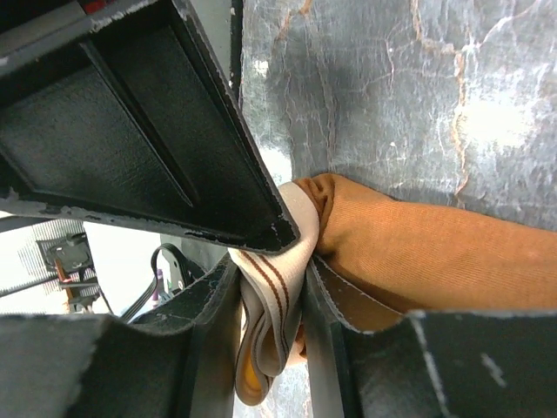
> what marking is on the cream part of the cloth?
Thin dark brown stripes
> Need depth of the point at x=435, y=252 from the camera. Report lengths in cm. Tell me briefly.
Roughly 9.8 cm from the viewpoint.
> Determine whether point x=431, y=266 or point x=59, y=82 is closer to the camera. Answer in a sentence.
Point x=59, y=82 is the nearer one.
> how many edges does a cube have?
A cube has 12 edges.
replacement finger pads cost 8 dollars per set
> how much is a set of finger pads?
8 dollars
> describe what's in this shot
A dark gripper is pinching bunched cream and orange-brown fabric over a cracked grey surface, with a black plastic tray-like object beside it.
